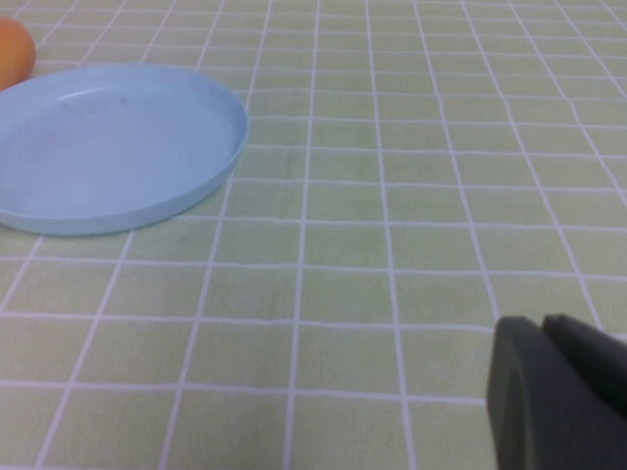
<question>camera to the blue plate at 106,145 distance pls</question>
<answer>16.9 inches</answer>
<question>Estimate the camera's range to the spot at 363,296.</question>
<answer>12.9 inches</answer>
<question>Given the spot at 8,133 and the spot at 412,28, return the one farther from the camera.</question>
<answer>the spot at 412,28</answer>
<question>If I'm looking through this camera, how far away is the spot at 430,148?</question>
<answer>17.4 inches</answer>
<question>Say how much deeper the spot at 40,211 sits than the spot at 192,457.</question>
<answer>4.6 inches</answer>
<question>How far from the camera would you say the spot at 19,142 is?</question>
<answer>16.8 inches</answer>
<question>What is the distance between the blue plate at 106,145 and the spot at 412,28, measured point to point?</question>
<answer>13.2 inches</answer>
